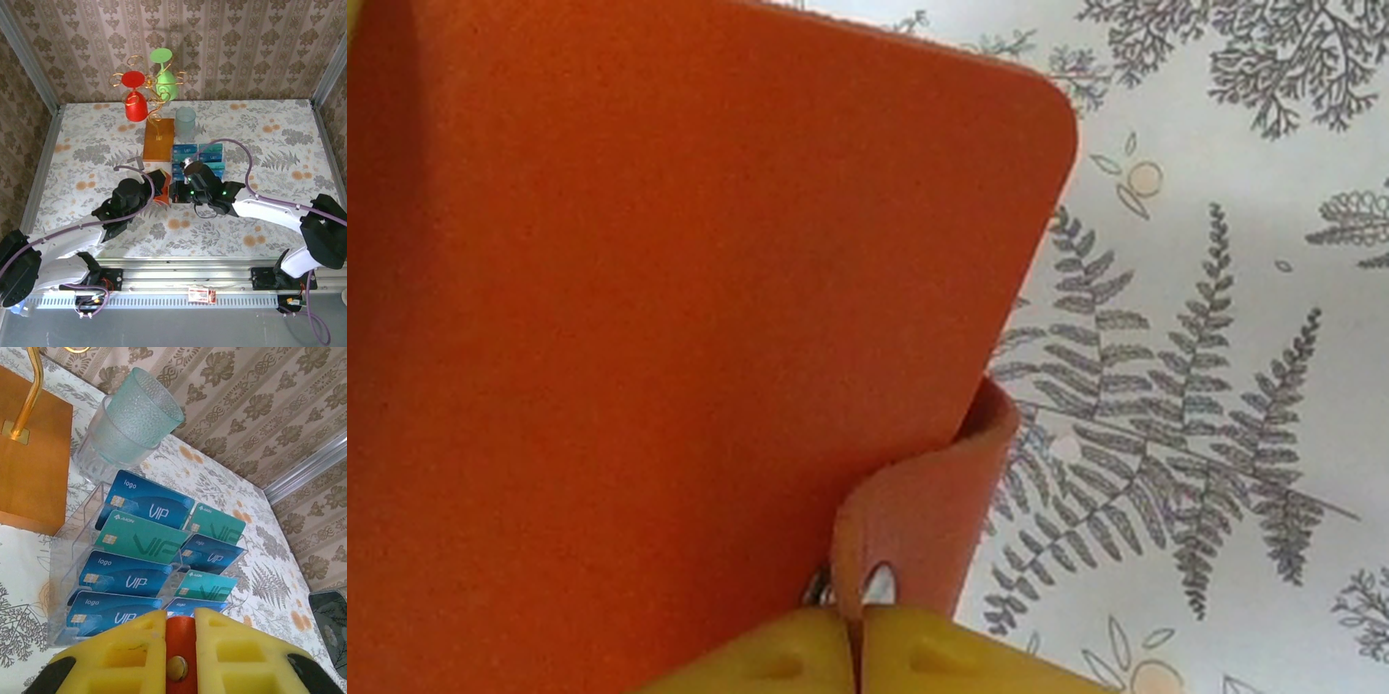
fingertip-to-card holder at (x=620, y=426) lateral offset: left: 0.018 metres
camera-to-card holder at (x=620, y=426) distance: 0.078 metres
